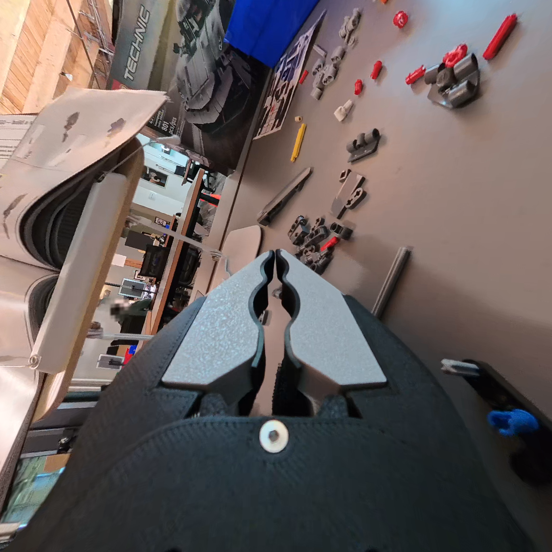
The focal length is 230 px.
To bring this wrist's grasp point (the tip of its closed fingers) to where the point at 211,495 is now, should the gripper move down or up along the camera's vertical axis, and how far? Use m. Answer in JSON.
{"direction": "down", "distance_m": 0.055}

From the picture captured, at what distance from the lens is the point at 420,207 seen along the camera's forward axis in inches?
4.67

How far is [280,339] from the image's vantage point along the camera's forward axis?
196 mm

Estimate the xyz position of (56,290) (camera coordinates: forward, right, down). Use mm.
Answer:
(223, -212, 14)

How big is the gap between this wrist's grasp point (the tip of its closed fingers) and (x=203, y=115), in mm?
488

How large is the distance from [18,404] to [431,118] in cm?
41.7

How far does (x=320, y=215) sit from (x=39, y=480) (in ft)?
23.936

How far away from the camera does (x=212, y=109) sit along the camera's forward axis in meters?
0.489

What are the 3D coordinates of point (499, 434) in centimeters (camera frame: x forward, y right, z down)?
(7.4, 7.2, 5.1)

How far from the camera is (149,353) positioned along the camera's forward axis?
0.235ft

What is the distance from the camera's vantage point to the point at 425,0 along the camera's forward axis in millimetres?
154

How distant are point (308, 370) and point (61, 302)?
0.267 metres

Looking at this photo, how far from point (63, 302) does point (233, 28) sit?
513 mm

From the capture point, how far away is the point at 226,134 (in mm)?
514

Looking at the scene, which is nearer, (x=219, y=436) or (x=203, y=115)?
(x=219, y=436)

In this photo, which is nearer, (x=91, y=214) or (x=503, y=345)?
(x=503, y=345)

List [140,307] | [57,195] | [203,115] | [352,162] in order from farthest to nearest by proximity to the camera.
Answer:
[140,307] → [203,115] → [57,195] → [352,162]

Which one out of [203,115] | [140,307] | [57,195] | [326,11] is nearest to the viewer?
[57,195]

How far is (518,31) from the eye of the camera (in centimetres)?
10.1

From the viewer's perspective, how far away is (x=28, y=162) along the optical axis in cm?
28.7

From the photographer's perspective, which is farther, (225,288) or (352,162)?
(352,162)

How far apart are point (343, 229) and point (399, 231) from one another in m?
0.037

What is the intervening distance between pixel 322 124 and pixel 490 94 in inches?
6.06

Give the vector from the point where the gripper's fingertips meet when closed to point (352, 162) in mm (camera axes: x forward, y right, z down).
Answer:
(25, 58, -71)

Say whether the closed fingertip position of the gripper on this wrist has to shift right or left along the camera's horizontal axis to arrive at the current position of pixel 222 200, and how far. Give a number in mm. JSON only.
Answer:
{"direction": "left", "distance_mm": 132}

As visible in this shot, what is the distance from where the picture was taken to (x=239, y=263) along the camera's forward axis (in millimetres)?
331

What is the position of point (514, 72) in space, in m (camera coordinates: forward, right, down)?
(0.098, 0.101, -0.086)
